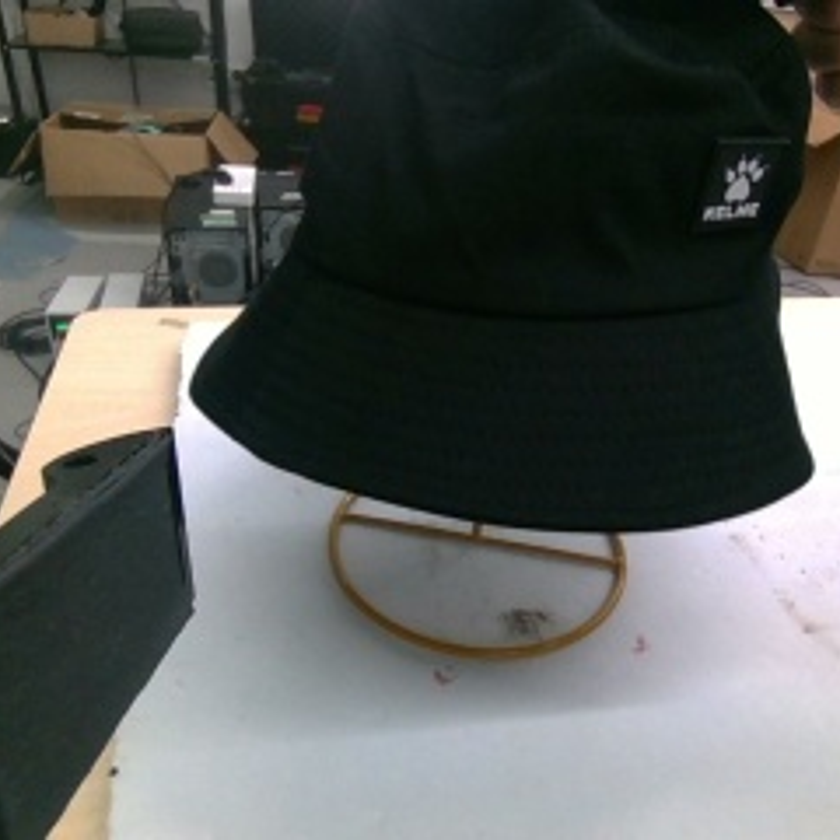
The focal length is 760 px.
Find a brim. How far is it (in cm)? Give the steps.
Location: (579, 425)
Edge pixels: (496, 524), (505, 321)
Size in the image = sqrt((505 - 496)^2 + (524 - 321)^2) = 203 px
Physical size ≈ 6.4 cm
Depth = focal length * physical size / size in the image = 760 * 6.4 / 203 = 24.0 cm
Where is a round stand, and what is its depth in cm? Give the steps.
Location: (519, 621)
Edge pixels: (334, 564), (614, 608)
Size in the image = sqrt((614 - 334)^2 + (608 - 564)^2) = 283 px
Physical size ≈ 14.5 cm
Depth = focal length * physical size / size in the image = 760 * 14.5 / 283 = 38.9 cm
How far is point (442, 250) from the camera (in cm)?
23.3
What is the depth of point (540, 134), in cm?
22.3
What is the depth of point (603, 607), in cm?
38.2
